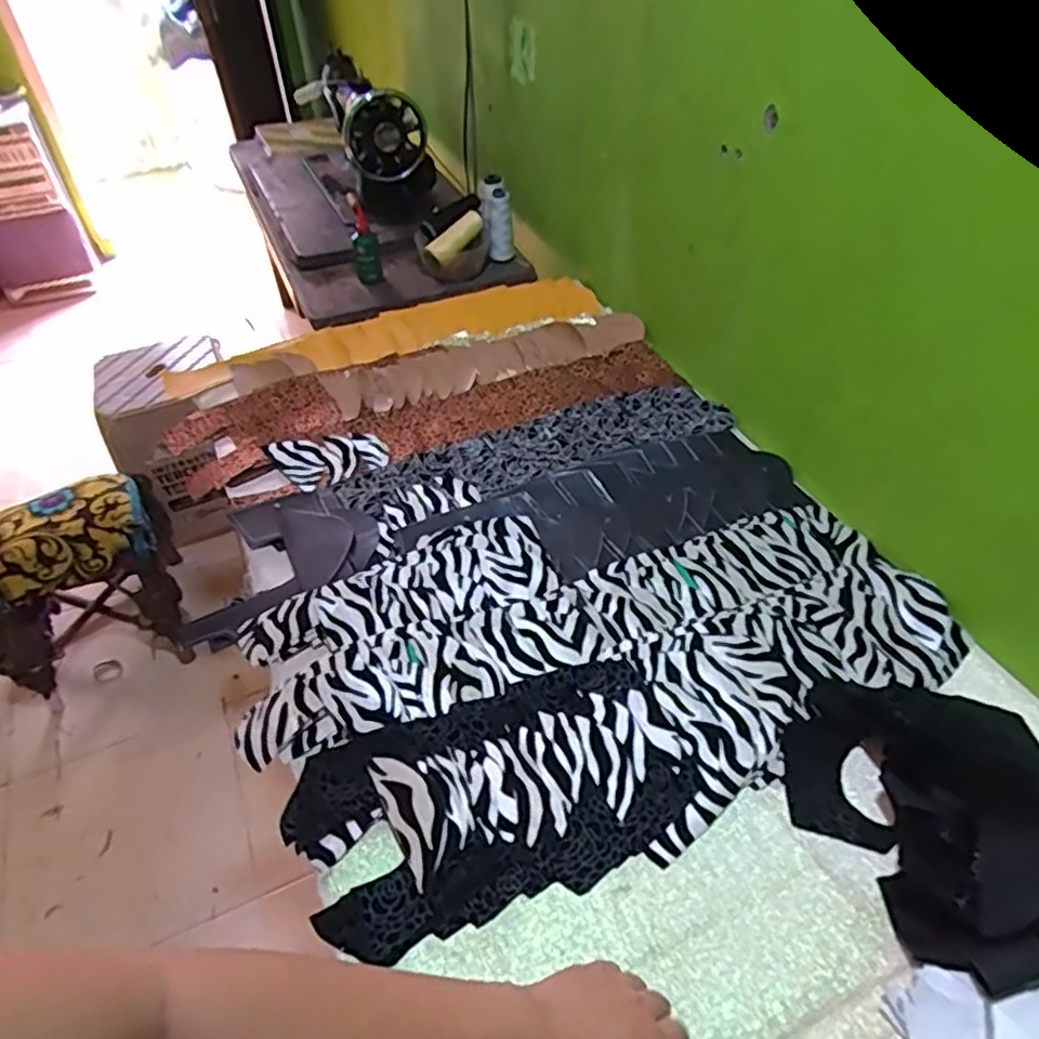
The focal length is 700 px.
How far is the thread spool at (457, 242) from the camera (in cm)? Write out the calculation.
Endpoints: (430, 258), (481, 217)
Physical span ≈ 10.8 cm
Span in pixels = √((481 - 430)² + (258 - 217)²) = 65 px
Distance from the camera = focal length × physical span / span in pixels = 700 × 10.8 / 65 = 116.3 cm
